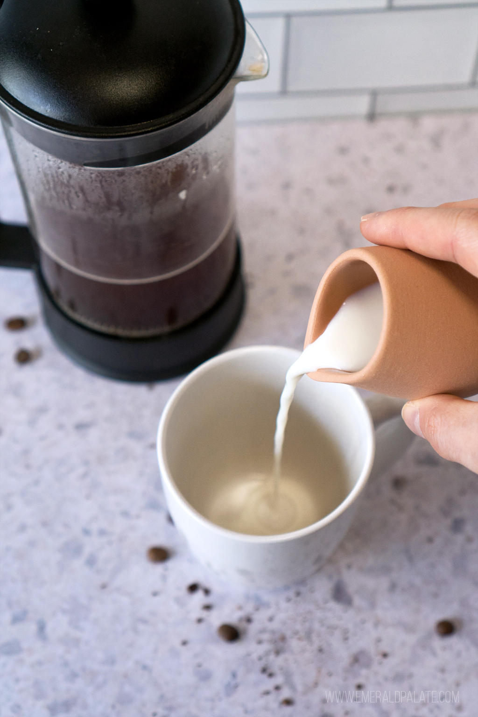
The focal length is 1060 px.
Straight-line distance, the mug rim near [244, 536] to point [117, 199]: 6 inches.
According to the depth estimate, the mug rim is 16 inches from the camera.
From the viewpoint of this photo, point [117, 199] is 17 inches away.
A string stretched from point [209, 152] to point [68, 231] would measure 3 inches.
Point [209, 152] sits 18 inches from the camera.
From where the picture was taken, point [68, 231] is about 18 inches away.
